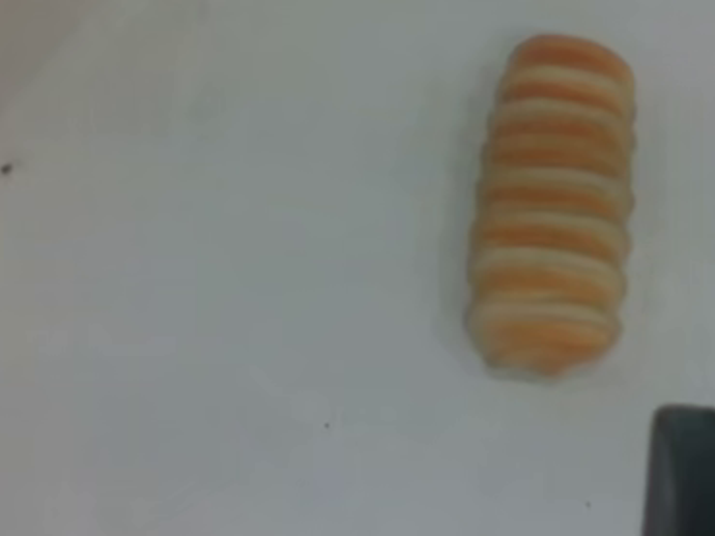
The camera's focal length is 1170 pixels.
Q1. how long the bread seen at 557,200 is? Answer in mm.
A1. 144 mm.

